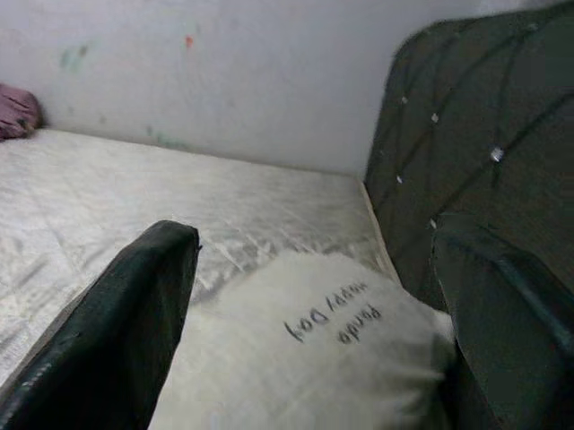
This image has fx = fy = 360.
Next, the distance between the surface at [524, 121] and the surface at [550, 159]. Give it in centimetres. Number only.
7.8
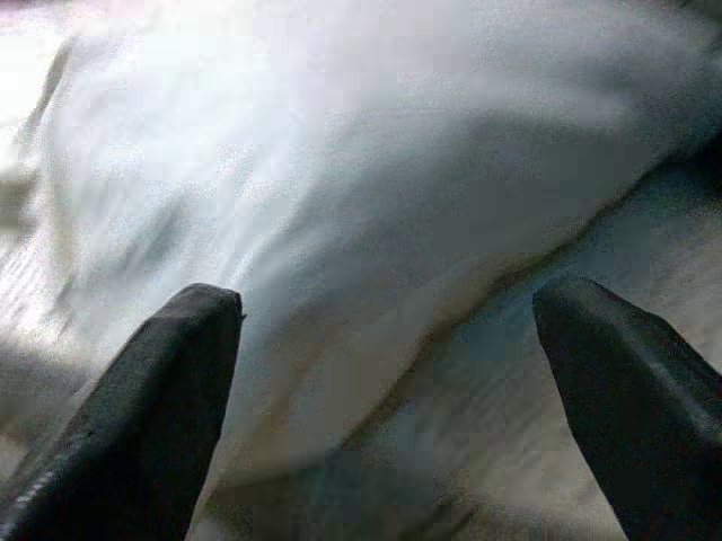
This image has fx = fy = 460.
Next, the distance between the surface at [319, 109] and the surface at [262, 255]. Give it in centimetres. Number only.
5.3
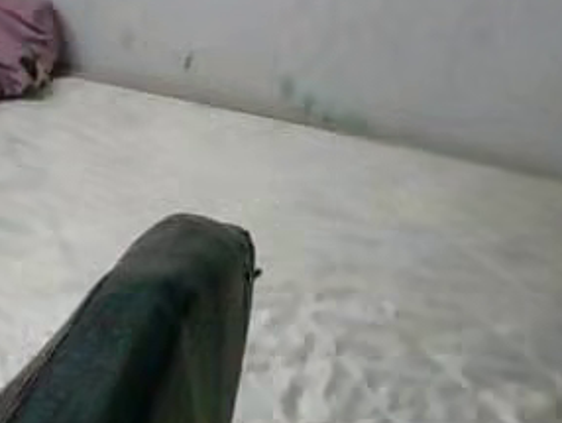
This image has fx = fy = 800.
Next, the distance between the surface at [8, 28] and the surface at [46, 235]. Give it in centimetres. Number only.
56.1
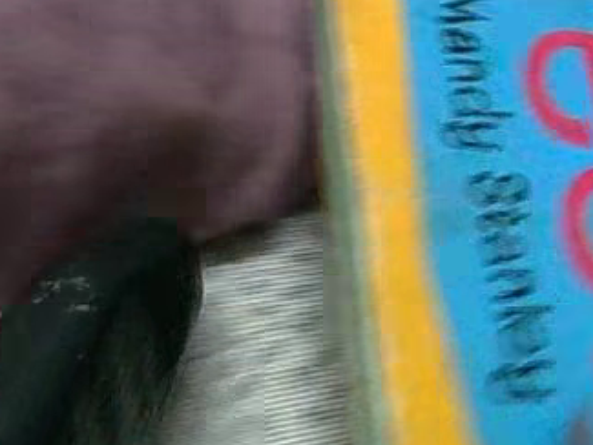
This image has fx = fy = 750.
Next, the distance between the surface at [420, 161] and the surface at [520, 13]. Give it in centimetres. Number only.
3.4
